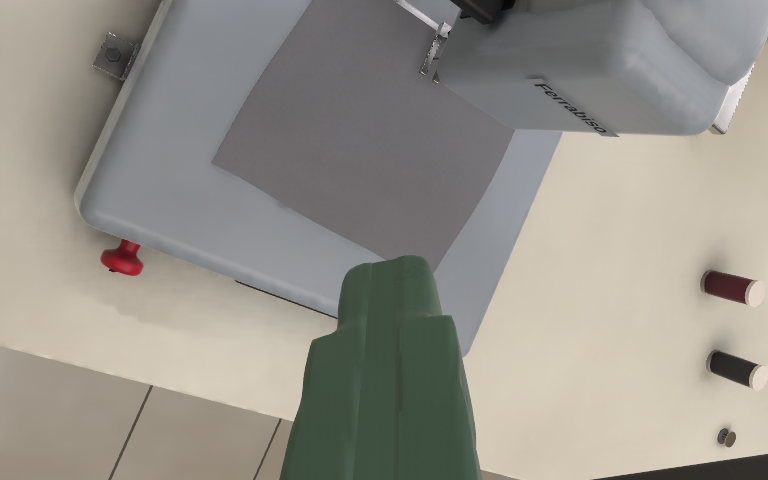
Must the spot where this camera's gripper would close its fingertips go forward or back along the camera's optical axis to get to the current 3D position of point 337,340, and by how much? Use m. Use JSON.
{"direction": "back", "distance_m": 0.033}

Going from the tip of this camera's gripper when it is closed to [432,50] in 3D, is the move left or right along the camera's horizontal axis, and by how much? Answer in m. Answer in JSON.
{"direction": "right", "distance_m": 0.028}

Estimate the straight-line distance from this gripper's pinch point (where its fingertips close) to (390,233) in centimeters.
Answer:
29.1

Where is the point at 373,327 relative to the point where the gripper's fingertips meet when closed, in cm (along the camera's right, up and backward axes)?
(-0.4, -0.3, 3.0)

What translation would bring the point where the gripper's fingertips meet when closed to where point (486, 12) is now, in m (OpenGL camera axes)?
(0.044, 0.116, -0.138)

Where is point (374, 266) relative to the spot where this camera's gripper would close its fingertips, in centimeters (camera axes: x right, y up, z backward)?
(-0.5, 0.7, 0.6)

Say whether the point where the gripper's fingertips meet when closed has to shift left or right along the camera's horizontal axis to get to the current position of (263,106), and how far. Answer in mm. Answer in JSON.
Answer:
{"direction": "left", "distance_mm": 75}

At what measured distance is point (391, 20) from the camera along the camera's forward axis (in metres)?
0.415

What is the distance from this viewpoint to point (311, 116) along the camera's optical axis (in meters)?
0.401

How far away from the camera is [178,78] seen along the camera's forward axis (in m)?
0.360

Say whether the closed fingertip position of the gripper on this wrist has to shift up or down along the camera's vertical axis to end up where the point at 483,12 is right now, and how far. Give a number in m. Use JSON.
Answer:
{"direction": "up", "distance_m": 0.116}

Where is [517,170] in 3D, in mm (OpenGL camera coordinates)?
(101, 53, -487)

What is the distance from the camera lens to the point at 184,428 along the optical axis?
4.295 ft

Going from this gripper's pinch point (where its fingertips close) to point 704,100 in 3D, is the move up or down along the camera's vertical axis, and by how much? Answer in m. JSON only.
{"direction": "up", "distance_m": 0.068}

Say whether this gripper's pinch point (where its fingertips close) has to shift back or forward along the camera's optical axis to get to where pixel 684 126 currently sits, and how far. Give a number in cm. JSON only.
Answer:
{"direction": "forward", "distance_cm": 10.5}

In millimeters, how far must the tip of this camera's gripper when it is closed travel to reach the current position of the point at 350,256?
281

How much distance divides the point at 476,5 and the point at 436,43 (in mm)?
116

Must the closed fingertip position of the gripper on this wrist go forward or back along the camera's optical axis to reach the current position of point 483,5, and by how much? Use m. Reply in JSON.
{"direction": "forward", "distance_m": 0.137}
